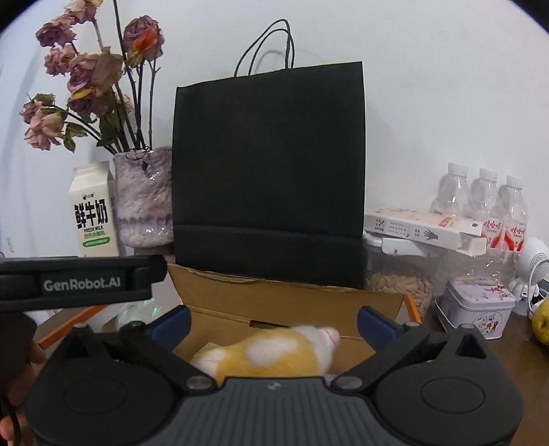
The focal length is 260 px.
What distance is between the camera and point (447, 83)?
0.894ft

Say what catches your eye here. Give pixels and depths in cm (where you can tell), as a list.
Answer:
- seed jar (398, 278): 29.8 cm
- yellow-green fruit (542, 323)
- tin (477, 305): 24.1 cm
- white flat box (422, 226): 25.0 cm

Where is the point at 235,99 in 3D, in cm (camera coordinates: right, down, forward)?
(-4.9, -18.1, 27.3)

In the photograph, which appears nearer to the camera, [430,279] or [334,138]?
[334,138]

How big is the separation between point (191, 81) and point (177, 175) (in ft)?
0.69

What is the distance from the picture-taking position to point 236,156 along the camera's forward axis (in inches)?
11.51

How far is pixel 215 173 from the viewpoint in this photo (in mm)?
306

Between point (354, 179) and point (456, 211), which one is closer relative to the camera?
point (354, 179)

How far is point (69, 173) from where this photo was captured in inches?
20.49

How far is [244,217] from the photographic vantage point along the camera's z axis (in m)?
0.31

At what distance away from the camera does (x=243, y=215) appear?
312 mm

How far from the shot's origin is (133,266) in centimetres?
11.9

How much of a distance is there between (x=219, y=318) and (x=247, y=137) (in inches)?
9.47

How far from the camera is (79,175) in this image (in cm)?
31.8

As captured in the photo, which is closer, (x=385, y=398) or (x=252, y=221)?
(x=385, y=398)

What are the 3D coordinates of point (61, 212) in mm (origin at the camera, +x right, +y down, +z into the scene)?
(-658, -107, 574)

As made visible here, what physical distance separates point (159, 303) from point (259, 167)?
225 millimetres

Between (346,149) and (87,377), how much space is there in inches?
10.71
